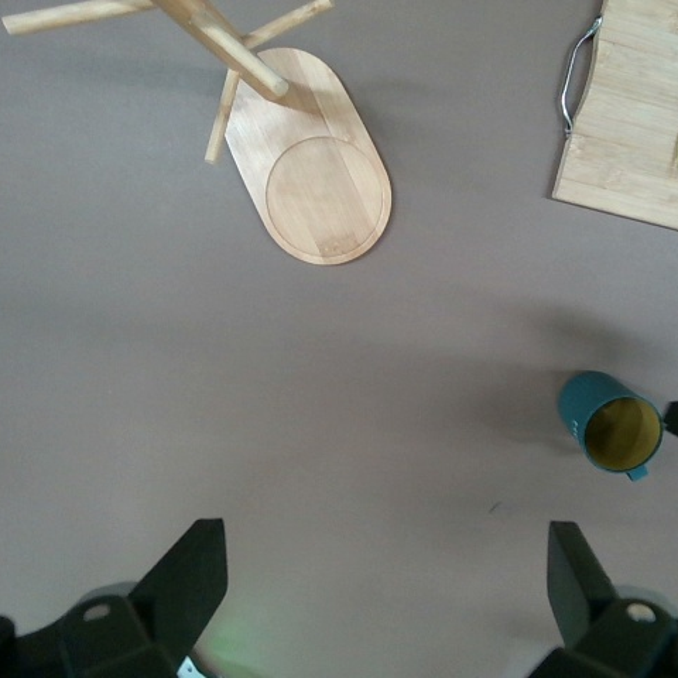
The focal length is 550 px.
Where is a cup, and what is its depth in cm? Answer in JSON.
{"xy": [616, 424], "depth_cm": 60.1}
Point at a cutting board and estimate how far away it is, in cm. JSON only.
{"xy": [619, 161], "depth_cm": 55.6}
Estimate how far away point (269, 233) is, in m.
0.579
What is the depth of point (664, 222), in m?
0.573
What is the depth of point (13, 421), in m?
0.617
